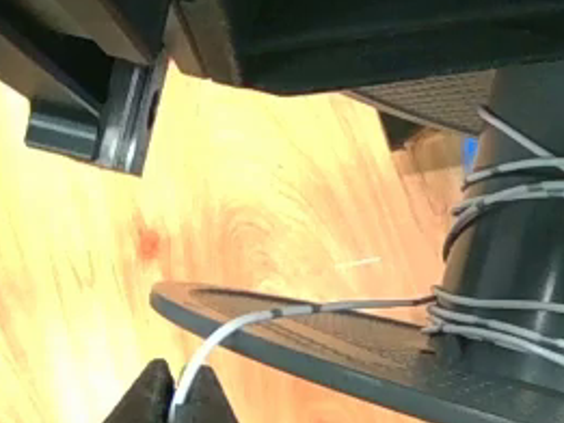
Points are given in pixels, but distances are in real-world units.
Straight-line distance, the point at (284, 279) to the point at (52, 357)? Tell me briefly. Straight-line distance, the point at (284, 279) to the point at (52, 357): 124mm.
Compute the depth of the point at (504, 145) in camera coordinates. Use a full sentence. Along the camera's viewing axis, the point at (504, 145) is 181mm out.
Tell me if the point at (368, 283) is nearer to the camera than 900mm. yes
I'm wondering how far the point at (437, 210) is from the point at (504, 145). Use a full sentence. The actual distance between the point at (504, 145) and the point at (437, 210) is close to 277mm.
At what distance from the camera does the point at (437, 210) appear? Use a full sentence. In camera coordinates, the point at (437, 210) has a depth of 456mm.
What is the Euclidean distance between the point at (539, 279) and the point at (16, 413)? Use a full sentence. The vector from the point at (539, 279) to the point at (16, 413) has a length of 351mm.
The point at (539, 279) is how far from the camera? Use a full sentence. In this image, the depth of the point at (539, 279) is roughly 168mm.
